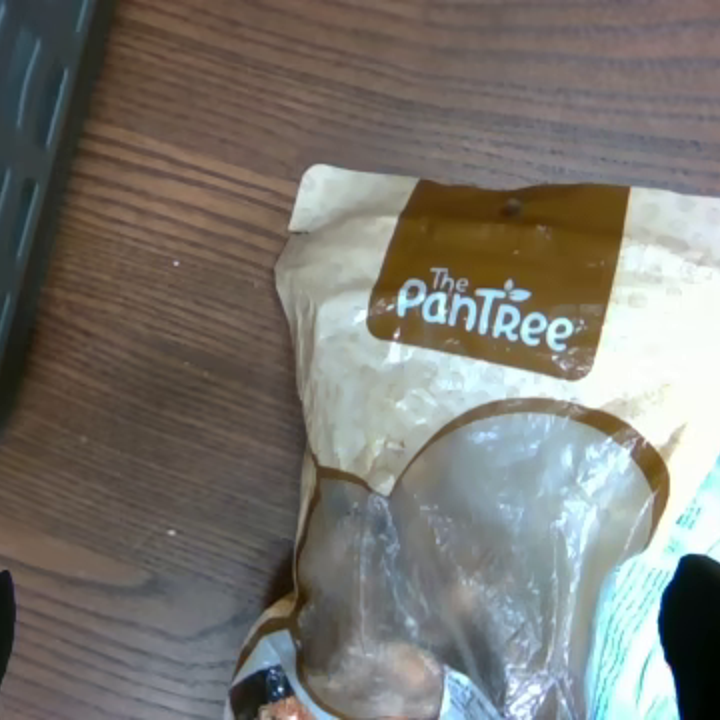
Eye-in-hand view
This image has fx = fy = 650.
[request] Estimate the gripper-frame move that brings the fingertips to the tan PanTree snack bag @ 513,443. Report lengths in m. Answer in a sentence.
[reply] Measured from the fingertips in the end effector's frame, the tan PanTree snack bag @ 513,443 lies 0.060 meters to the right, 0.035 meters down and 0.093 meters forward.
